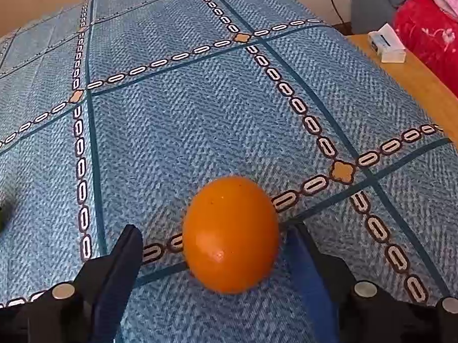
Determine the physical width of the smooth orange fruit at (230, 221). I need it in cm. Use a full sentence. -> Measured across, the smooth orange fruit at (230, 221) comes to 3.4 centimetres.
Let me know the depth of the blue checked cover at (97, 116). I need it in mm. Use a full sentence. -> From where the picture was taken, the blue checked cover at (97, 116) is about 185 millimetres away.
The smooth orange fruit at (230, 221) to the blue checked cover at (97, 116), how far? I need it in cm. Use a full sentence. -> The direct distance between the smooth orange fruit at (230, 221) and the blue checked cover at (97, 116) works out to 12.4 centimetres.
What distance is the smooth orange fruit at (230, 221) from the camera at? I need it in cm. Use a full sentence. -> The smooth orange fruit at (230, 221) sits 10.0 centimetres from the camera.
